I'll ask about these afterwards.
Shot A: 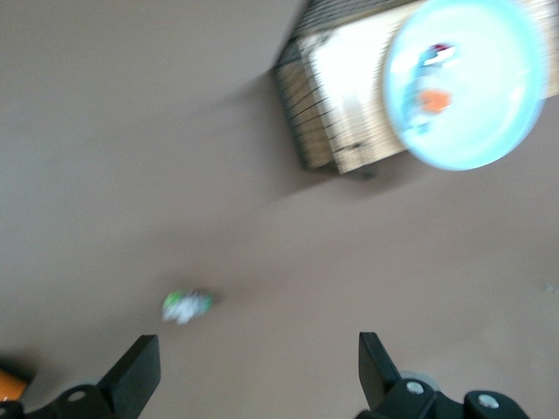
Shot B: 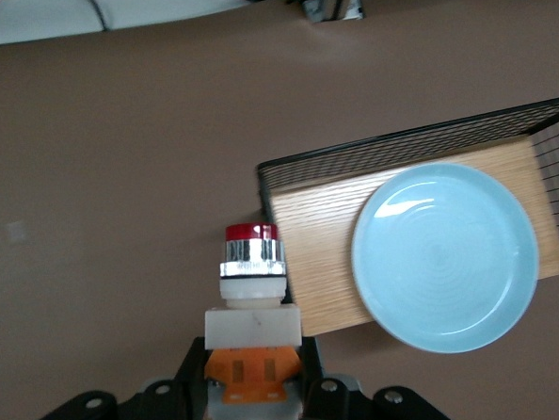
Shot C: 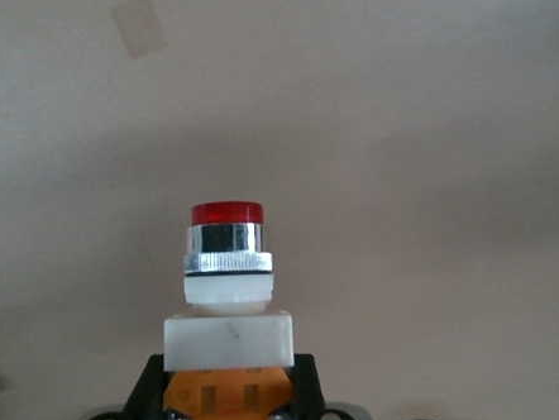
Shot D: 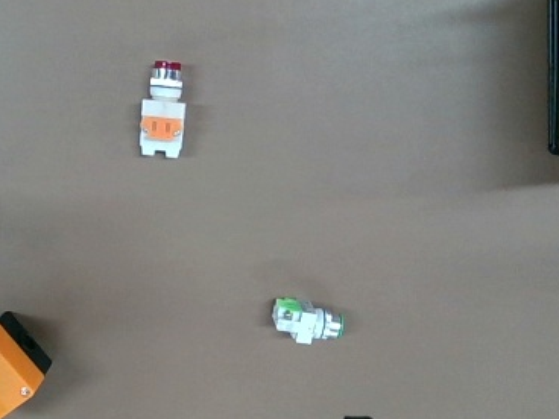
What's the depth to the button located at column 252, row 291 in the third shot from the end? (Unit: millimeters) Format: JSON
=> {"answer_mm": 146}
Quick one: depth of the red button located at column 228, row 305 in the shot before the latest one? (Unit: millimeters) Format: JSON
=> {"answer_mm": 147}
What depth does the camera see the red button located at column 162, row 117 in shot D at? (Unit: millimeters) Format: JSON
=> {"answer_mm": 505}
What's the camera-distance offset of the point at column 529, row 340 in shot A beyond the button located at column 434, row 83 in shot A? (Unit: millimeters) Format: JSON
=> {"answer_mm": 280}
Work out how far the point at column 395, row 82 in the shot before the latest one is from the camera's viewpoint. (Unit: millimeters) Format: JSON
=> {"answer_mm": 263}
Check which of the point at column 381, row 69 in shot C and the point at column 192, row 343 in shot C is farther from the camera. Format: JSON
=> {"answer": "point at column 381, row 69 in shot C"}
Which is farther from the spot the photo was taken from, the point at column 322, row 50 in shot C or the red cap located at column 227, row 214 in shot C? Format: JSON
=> {"answer": "point at column 322, row 50 in shot C"}
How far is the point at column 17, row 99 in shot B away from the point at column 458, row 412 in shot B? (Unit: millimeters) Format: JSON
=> {"answer_mm": 780}
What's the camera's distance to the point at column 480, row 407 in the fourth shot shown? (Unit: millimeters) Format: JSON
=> {"answer_mm": 624}
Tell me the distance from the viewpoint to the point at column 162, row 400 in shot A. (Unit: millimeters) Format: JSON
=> {"answer_mm": 563}
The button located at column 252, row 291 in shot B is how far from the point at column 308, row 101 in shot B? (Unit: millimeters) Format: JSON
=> {"answer_mm": 453}
